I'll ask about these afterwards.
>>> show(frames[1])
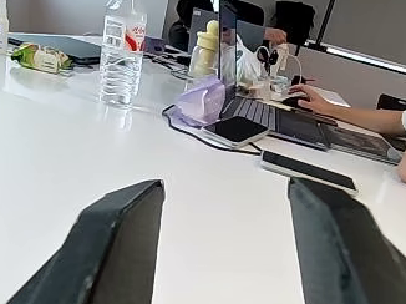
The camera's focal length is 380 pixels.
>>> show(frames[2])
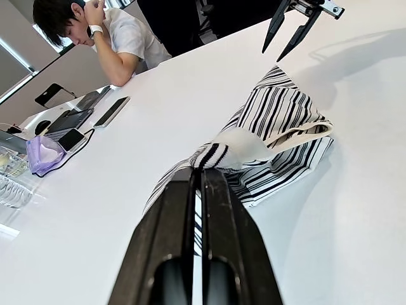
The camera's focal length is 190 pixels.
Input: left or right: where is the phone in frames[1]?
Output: Right
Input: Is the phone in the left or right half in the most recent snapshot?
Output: Left
